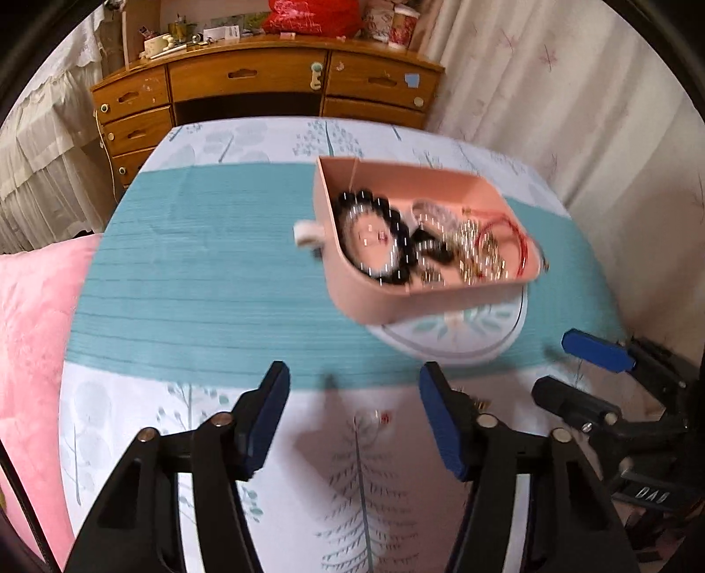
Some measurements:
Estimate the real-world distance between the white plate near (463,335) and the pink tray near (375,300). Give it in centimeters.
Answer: roughly 8.7 cm
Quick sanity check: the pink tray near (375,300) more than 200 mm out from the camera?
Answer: no
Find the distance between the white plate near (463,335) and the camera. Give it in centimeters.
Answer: roughly 19.7 cm
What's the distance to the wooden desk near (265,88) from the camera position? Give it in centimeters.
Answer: roughly 60.1 cm
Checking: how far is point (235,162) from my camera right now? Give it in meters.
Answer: roughly 0.255 m
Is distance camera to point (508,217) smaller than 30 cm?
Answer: yes
